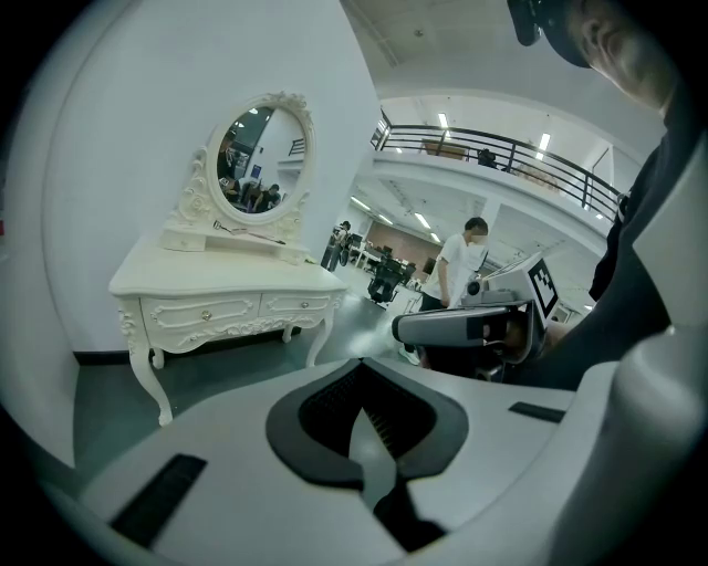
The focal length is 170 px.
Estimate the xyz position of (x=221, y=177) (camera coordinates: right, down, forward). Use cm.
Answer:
(-57.8, -44.1, 53.6)

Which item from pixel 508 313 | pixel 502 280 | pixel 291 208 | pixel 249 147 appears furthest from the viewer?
pixel 291 208

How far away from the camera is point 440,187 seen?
95.28 inches

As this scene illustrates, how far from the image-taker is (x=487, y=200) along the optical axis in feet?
5.968

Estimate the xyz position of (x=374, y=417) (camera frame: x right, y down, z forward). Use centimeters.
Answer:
(1.2, 8.9, 9.0)

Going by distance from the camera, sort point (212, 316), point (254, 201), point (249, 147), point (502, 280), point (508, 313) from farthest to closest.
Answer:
point (254, 201), point (249, 147), point (212, 316), point (502, 280), point (508, 313)

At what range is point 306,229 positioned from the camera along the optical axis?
1.006 metres

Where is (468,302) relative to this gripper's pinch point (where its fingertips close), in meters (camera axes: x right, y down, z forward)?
(0.130, -0.026, 0.073)

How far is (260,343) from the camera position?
1135 mm

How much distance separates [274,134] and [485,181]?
2588 millimetres

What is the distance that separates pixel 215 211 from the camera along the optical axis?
0.571 metres

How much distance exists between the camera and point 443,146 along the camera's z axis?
2281 mm

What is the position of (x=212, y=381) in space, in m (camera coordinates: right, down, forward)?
(-0.812, 0.580, 0.685)

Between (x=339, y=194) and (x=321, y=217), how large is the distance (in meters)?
0.208

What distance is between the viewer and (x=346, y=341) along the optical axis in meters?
1.711

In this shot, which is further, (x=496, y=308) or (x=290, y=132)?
(x=290, y=132)

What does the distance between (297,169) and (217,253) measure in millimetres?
596

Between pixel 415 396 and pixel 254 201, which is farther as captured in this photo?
pixel 254 201

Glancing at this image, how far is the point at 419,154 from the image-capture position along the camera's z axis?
2.307 metres

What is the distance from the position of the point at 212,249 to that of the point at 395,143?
3.726m

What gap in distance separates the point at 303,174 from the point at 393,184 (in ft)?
10.811

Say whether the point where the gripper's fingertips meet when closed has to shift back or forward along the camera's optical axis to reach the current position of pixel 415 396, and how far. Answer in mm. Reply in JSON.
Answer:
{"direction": "back", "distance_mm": 44}

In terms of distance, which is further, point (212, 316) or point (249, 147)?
point (249, 147)

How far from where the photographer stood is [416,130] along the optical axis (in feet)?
8.370

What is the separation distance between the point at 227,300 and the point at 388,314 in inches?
107.92

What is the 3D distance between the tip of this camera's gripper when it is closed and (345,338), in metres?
1.736

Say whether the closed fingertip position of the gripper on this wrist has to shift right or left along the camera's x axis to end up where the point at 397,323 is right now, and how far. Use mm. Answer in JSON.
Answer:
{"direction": "right", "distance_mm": 28}
